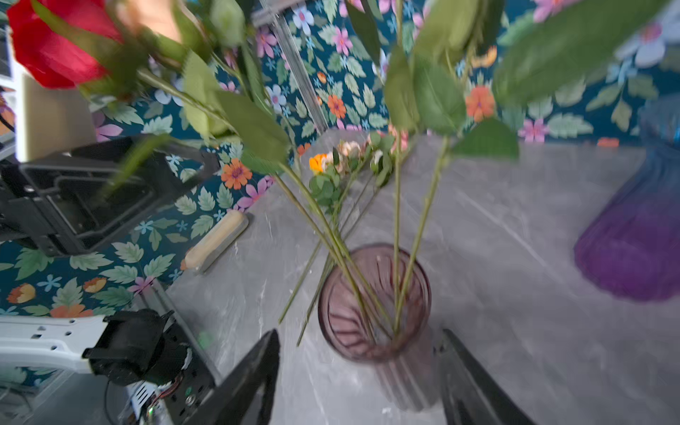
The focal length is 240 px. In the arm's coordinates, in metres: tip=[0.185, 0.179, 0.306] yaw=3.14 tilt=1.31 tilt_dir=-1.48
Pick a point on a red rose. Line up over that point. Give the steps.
Red rose: pixel (76, 69)
Spot straight below the gripper: below the picture
Gap right in the picture ≈ -0.121 m
Gap up in the picture ≈ 0.105 m
Picture right, in the arm's axes = (cos(yaw), sin(yaw)) = (cos(3.14), sin(3.14)) = (-1.000, 0.002)
Picture up, in the arm's axes = (-sin(yaw), cos(yaw)) = (-0.002, -1.000)
Move = gap right × picture right + gap up × picture up = -0.121 × (-1.000, 0.002) + 0.105 × (-0.002, -1.000) = (0.121, -0.105) m
Goal = tip + move = (0.185, 0.179) + (0.121, -0.105) = (0.306, 0.074) m
Length of the move = √(0.121² + (-0.105)²) = 0.160 m
Lined up before the move (within 0.02 m)? 0.160 ≥ 0.02, so no
